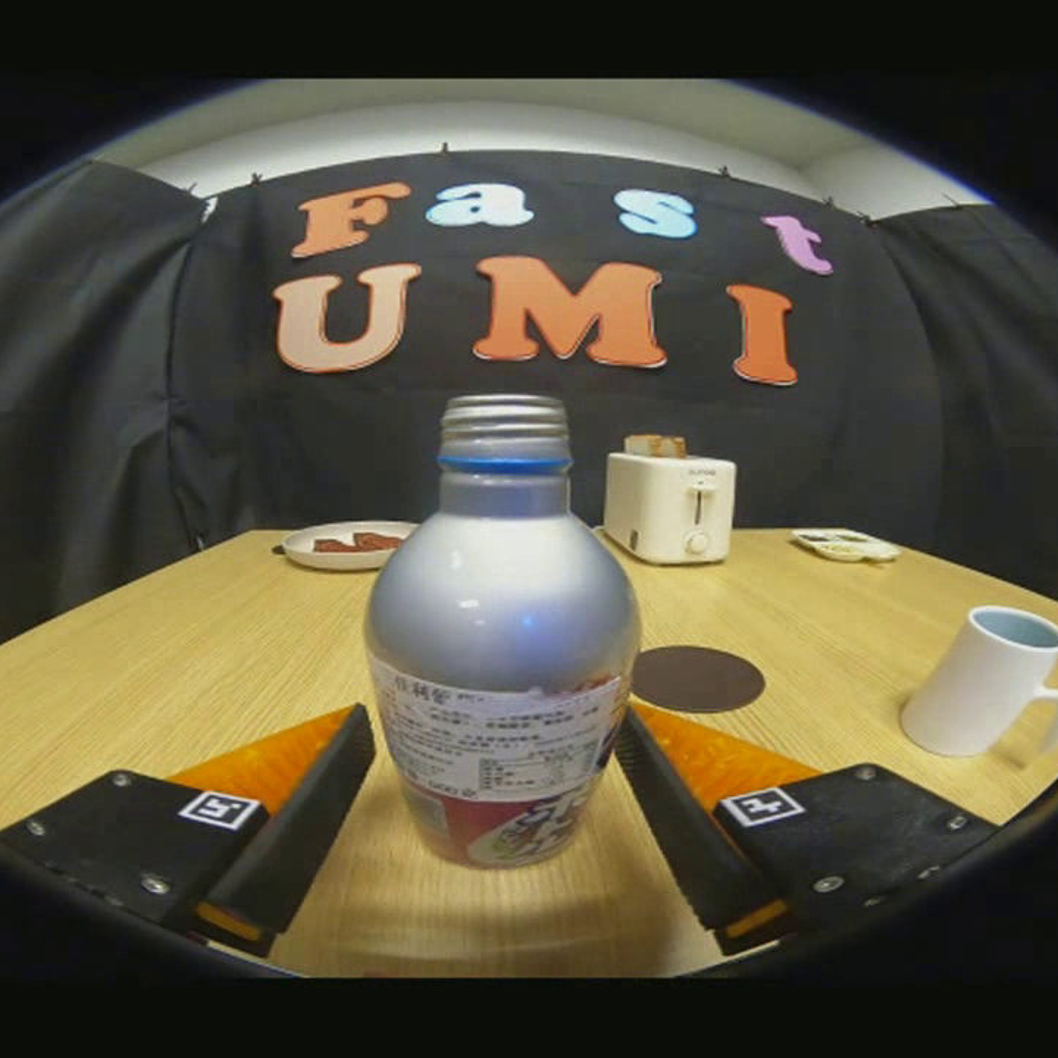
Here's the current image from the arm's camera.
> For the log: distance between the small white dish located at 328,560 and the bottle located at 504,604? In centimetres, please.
44.6 cm
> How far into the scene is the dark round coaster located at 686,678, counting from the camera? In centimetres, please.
26.6 cm
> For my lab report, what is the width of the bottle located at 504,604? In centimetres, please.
6.5 cm
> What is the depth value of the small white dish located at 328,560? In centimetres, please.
51.2 cm
